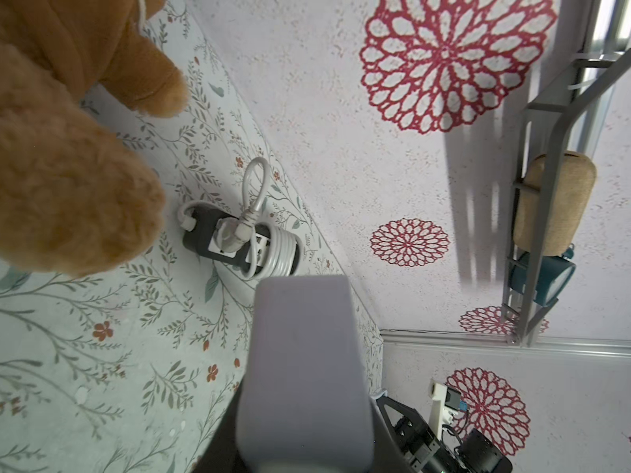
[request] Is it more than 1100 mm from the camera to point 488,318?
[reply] Nope
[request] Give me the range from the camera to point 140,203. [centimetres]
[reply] 11.2
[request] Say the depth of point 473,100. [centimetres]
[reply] 35.9
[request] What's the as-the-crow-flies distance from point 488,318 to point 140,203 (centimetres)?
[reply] 90.5
